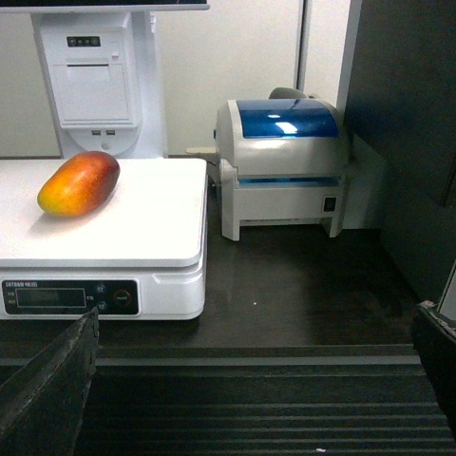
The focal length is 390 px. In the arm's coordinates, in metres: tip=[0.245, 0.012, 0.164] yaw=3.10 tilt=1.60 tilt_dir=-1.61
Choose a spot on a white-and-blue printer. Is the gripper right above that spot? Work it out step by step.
White-and-blue printer: at (284, 166)
Going straight down, the gripper lands: below the picture
Error right in the picture: about 0.073 m
Error up in the picture: about 0.404 m
Picture right, in the arm's axes = (cos(yaw), sin(yaw)) = (cos(3.10), sin(3.10)) = (-0.999, 0.042)
Picture up, in the arm's axes = (-sin(yaw), cos(yaw)) = (-0.042, -0.999)
Move = error right * picture right + error up * picture up = 0.073 * (-0.999, 0.042) + 0.404 * (-0.042, -0.999) = (-0.090, -0.401) m
New position = tip + move = (0.245, 0.012) + (-0.090, -0.401) = (0.155, -0.389) m
Length of the move = sqrt((-0.090)^2 + (-0.401)^2) = 0.411 m
Lined up (within 0.02 m)? 0.411 >= 0.02, so no
